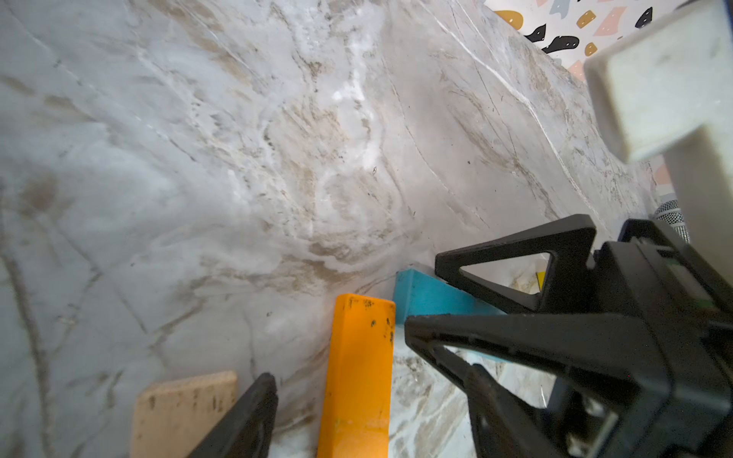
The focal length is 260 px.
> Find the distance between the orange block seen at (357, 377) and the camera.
11.4 cm
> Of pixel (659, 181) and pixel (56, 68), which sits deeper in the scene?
Pixel (659, 181)
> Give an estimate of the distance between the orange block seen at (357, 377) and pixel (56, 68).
17.0 cm
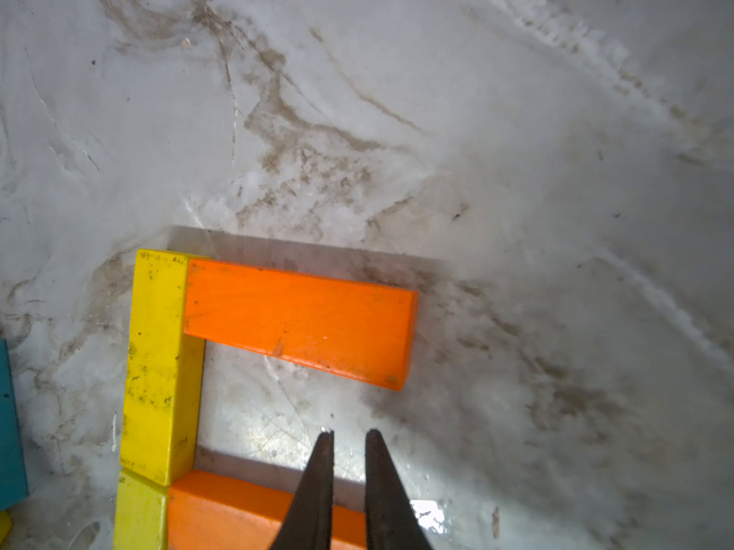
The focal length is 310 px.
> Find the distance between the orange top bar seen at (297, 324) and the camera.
10.4 cm
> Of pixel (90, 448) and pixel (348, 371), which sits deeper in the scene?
Pixel (90, 448)
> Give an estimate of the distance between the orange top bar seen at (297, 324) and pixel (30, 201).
19.5 cm
